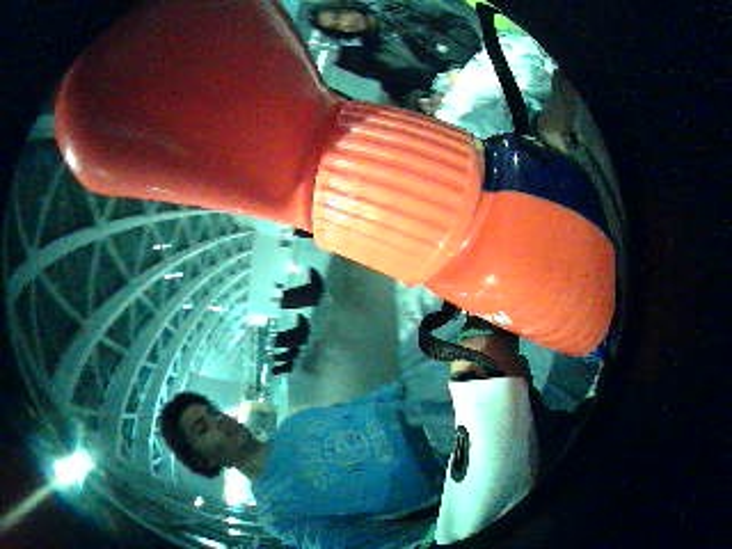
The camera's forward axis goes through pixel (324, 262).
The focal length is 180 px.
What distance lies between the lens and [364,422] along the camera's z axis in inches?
13.76

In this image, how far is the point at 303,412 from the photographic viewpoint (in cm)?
46.4
